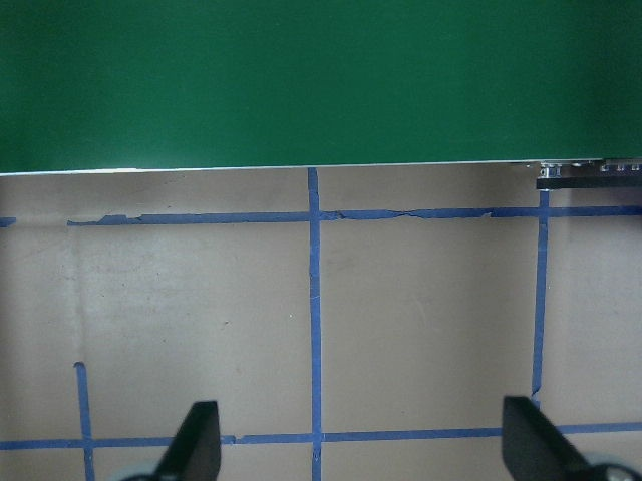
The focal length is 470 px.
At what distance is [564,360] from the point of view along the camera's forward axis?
0.507 m

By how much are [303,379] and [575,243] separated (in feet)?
1.058

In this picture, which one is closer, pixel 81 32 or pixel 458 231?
pixel 81 32

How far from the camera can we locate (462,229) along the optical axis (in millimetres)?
486

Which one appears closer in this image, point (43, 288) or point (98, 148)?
point (98, 148)

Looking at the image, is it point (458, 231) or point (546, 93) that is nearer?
point (546, 93)

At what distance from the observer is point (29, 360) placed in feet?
1.616

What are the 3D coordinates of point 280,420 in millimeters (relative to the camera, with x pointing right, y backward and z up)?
(-47, -508, -196)

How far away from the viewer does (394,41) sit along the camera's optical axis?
0.389 metres

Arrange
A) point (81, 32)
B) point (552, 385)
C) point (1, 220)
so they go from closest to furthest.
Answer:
point (81, 32) < point (1, 220) < point (552, 385)

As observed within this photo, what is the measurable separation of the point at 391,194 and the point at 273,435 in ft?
0.952

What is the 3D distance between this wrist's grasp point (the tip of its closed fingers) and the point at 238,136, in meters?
0.286

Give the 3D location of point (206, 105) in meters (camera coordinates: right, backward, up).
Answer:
(-0.097, -0.389, 0.112)

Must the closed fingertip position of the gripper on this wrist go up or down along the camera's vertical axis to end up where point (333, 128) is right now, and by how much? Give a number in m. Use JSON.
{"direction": "up", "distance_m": 0.152}

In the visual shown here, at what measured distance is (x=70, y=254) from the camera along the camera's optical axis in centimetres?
47.9

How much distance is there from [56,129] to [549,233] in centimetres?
47.8

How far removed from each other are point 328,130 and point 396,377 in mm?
275

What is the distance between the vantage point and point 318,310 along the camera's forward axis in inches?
19.41

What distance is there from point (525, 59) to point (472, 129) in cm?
7.3

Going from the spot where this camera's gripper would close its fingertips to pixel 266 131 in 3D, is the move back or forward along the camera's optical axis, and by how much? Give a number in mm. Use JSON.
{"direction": "forward", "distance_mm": 232}

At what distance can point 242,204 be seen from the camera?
1.566 ft

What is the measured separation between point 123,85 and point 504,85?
0.318 m

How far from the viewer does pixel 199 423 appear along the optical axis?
0.129 meters

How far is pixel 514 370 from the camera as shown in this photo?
507 millimetres

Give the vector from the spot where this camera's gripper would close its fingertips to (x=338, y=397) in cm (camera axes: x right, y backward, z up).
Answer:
(0.5, -34.6, -11.3)

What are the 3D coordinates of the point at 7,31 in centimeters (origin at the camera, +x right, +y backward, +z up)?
(-25.9, -37.9, 17.2)

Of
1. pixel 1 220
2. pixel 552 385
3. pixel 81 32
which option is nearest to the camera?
pixel 81 32
